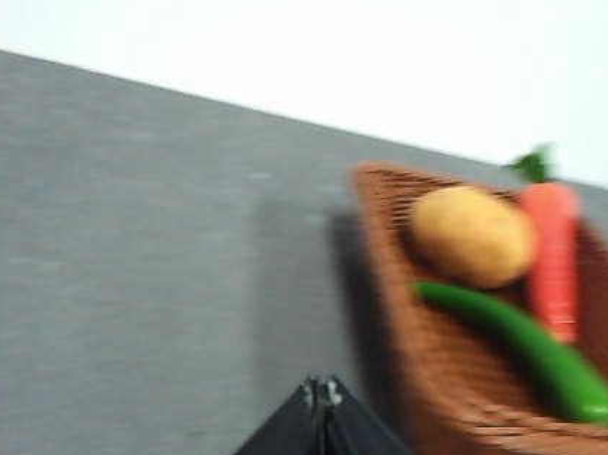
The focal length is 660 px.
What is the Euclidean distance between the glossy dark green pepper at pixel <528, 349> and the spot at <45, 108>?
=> 45.4 centimetres.
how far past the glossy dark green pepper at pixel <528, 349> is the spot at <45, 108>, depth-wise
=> 22.5 centimetres.
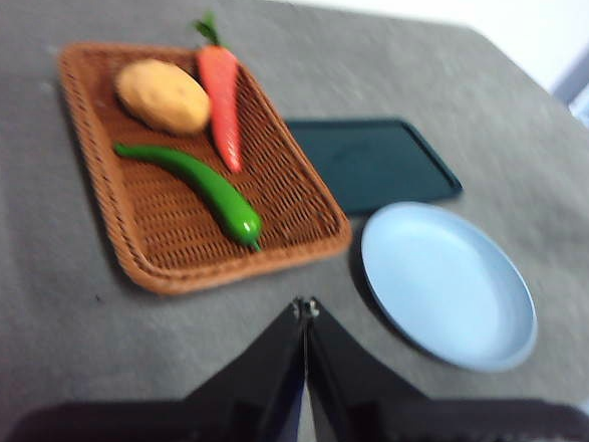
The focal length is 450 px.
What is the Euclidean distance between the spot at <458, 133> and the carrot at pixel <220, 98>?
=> 42.4 centimetres.
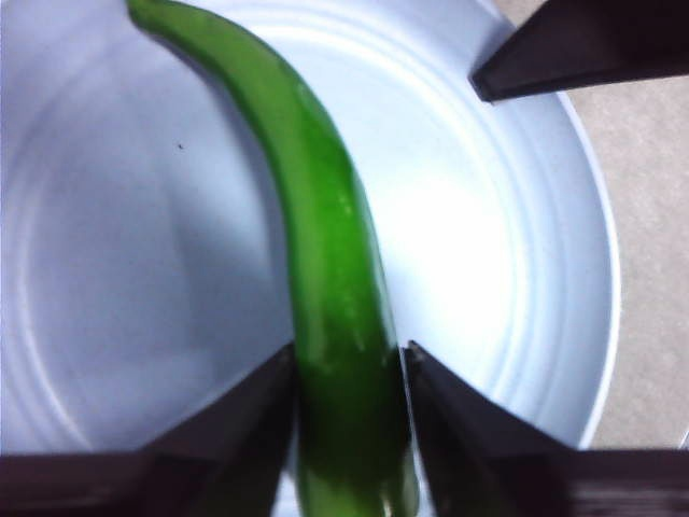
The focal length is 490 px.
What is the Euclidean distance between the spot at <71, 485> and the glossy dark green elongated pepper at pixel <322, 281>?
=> 7.8 centimetres.
